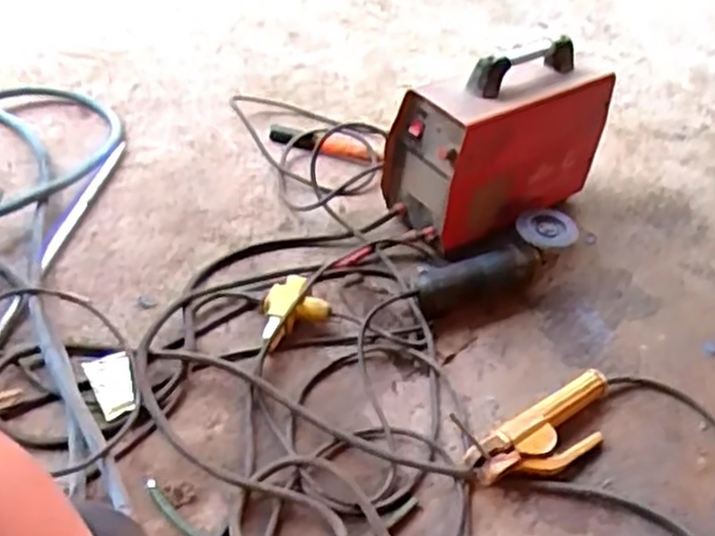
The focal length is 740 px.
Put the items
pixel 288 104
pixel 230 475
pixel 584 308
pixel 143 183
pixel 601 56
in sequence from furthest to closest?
pixel 601 56 → pixel 288 104 → pixel 143 183 → pixel 584 308 → pixel 230 475

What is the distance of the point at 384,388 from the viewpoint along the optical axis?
3.259 feet

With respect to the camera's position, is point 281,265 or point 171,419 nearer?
point 171,419

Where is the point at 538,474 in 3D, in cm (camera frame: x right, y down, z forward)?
(22.2, 25.3, 89.0)

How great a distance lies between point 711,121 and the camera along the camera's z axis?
153.1 cm

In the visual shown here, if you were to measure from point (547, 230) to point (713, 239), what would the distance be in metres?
0.368

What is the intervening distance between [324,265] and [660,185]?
0.663 m

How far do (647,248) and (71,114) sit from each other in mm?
1048

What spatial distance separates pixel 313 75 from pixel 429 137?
516 mm

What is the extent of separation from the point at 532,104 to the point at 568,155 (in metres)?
0.152

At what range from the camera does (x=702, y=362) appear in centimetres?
103.9

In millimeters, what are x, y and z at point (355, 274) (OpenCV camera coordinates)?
(-2, 10, 1142)

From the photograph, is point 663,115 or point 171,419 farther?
point 663,115

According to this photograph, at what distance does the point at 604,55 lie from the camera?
5.643 ft

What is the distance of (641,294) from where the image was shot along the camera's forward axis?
1151 millimetres

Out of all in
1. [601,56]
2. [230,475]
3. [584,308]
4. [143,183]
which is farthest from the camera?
[601,56]

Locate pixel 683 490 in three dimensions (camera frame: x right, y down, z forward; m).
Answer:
(0.409, 0.280, 0.895)

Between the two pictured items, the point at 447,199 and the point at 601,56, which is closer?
the point at 447,199

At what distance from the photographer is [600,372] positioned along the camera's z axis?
993mm

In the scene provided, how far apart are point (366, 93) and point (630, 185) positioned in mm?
561

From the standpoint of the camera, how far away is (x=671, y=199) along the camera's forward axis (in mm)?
1324

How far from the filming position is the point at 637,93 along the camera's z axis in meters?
1.598

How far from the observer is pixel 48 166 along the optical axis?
1265 mm
